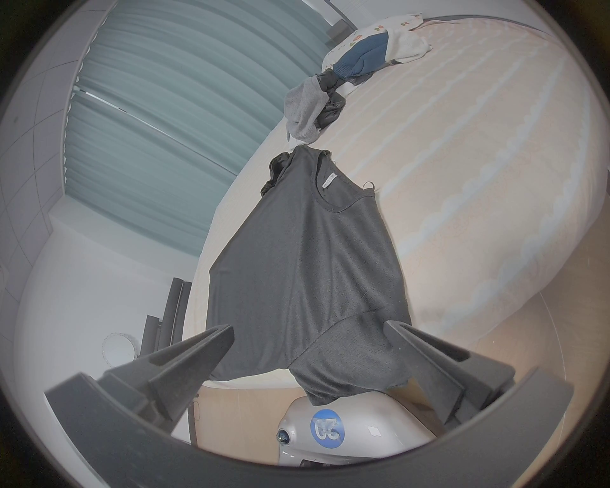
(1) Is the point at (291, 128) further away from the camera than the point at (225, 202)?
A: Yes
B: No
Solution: B
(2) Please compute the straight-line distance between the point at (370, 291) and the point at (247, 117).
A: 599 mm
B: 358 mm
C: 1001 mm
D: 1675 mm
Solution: D
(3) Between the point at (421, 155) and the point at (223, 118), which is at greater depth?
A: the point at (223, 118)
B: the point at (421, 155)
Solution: A
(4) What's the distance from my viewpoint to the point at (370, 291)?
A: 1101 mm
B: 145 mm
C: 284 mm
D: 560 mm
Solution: B
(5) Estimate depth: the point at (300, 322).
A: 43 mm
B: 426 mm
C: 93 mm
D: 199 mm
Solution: D
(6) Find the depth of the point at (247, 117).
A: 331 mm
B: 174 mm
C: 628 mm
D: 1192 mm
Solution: D
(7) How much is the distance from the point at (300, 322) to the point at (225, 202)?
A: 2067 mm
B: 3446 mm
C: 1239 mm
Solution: C
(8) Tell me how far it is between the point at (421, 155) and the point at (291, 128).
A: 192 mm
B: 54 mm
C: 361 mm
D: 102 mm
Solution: C
